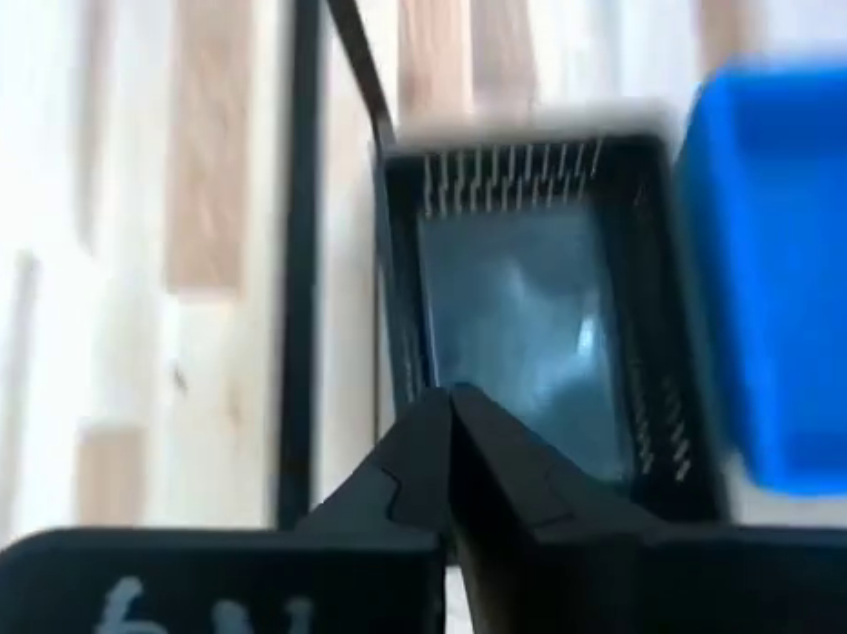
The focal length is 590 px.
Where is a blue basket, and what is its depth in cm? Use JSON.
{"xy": [820, 169], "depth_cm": 27.1}
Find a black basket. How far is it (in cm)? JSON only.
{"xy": [537, 307], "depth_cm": 27.7}
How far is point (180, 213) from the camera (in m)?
0.332
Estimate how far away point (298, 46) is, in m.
0.342
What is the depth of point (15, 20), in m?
0.353
